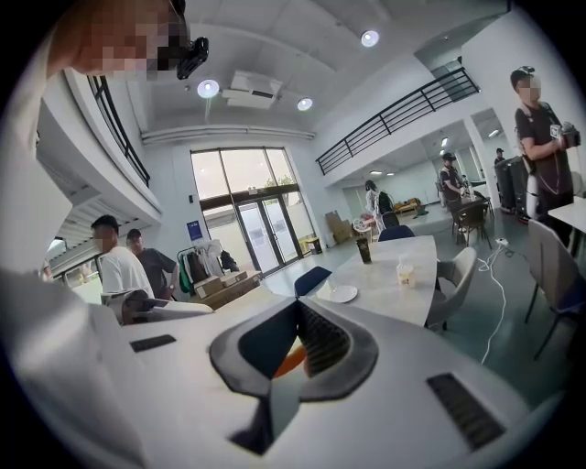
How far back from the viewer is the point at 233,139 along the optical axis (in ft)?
12.019

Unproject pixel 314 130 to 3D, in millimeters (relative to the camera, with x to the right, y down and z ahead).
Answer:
(758, -4168, 4919)

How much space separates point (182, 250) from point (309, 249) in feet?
12.106

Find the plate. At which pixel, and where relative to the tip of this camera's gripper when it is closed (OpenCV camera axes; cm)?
[343, 294], offset (26.0, 27.9, 56.9)

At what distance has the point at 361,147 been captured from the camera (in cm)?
375.8

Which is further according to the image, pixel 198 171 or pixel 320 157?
pixel 320 157

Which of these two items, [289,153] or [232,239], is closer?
[232,239]

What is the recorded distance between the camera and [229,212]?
370.9 centimetres

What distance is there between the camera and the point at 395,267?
70.6 cm

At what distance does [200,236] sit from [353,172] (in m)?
4.999

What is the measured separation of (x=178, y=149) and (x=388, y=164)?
6.661 meters

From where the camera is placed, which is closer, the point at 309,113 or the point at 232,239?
the point at 232,239

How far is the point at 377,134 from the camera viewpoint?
3.128m

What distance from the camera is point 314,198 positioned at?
4.852 meters

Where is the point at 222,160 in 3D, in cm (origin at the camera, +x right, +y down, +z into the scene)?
(-227.1, -221.2, 373.2)

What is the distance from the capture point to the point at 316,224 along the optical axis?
15.362 feet

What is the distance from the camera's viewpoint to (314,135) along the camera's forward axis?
16.201ft

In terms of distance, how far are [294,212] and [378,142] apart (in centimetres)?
349.3
